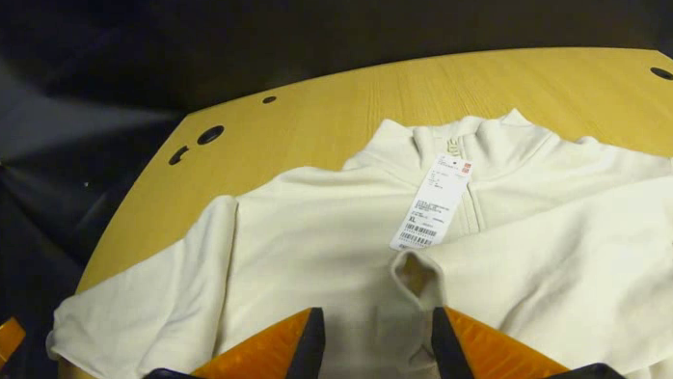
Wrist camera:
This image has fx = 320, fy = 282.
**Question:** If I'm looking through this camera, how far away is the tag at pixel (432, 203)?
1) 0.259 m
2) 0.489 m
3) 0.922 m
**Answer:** 1

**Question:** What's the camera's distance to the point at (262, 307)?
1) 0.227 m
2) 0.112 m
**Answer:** 1

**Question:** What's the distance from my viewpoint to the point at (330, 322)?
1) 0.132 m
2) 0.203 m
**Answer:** 2

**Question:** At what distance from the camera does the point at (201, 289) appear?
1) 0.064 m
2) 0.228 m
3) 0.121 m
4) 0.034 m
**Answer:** 2

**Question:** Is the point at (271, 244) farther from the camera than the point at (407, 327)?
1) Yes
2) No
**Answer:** 1

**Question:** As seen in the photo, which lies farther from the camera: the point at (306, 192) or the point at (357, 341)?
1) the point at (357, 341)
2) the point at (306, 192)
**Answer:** 2

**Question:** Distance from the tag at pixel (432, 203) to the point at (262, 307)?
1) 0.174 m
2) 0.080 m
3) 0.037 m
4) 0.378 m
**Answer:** 1

